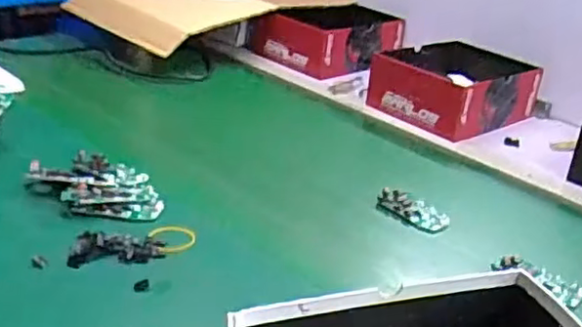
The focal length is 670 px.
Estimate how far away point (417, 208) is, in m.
0.799
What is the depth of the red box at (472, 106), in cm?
111.1
